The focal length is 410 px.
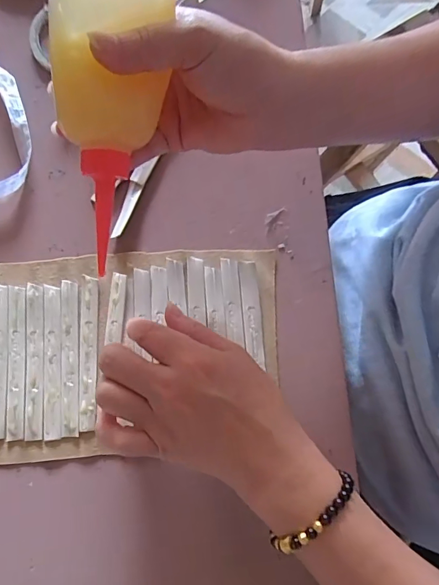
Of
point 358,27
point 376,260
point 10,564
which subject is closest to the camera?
point 10,564

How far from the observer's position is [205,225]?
33.4 centimetres

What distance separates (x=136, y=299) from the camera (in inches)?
12.20

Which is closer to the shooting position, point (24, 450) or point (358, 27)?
point (24, 450)

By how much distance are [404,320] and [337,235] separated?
116 millimetres

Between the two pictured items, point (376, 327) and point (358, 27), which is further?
point (358, 27)

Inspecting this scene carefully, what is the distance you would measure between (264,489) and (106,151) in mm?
214

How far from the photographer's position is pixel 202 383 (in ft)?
0.764

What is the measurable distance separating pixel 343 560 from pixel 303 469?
49mm

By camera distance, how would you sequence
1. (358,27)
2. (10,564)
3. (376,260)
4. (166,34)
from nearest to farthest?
(166,34) → (10,564) → (376,260) → (358,27)

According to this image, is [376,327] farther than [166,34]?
Yes

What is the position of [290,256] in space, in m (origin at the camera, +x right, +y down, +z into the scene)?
(0.050, -0.025, 0.337)

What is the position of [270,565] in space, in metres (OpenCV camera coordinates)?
(0.031, 0.183, 0.271)

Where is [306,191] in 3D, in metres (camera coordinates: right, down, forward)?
(0.064, -0.078, 0.355)

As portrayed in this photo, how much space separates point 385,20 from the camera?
1.305 m

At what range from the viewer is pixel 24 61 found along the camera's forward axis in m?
0.356

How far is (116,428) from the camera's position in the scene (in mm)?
234

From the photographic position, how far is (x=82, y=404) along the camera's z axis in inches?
11.12

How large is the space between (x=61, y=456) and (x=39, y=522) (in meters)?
0.047

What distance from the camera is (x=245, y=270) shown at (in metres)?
0.324

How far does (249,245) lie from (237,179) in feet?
0.185

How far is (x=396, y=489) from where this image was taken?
1.054ft

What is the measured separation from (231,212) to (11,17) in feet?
0.890
